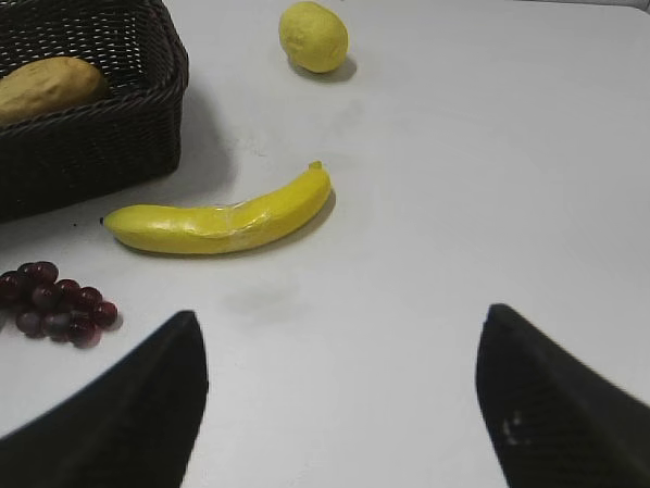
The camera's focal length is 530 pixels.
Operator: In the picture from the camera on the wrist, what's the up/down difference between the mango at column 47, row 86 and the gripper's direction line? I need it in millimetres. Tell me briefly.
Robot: About 4 millimetres up.
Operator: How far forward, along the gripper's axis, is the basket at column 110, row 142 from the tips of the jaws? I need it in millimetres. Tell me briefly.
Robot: The basket at column 110, row 142: 329 millimetres.
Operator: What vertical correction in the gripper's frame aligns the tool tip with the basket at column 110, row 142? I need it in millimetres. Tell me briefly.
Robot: Move the gripper 33 millimetres down.
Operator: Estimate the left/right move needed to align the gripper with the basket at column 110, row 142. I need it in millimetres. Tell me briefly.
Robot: Looks like 182 millimetres to the left.
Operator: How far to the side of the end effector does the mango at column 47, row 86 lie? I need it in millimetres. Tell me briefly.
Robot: Approximately 245 millimetres to the left.
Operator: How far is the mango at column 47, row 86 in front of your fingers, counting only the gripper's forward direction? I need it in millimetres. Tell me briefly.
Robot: Close to 376 millimetres.
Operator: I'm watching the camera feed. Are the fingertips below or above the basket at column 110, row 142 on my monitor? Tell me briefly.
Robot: In the 2D image, the fingertips are below the basket at column 110, row 142.
